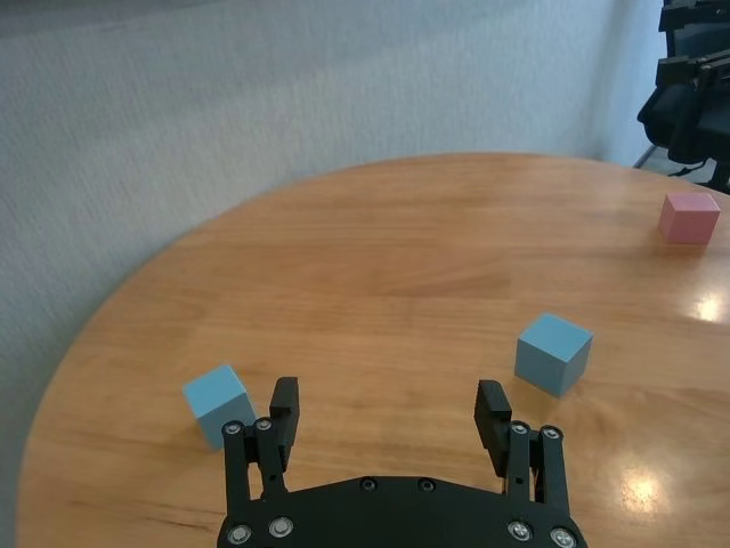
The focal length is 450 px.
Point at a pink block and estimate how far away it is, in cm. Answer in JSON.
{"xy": [689, 216], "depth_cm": 34.5}
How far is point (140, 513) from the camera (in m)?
0.23
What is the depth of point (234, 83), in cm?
49.6
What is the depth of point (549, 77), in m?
1.11
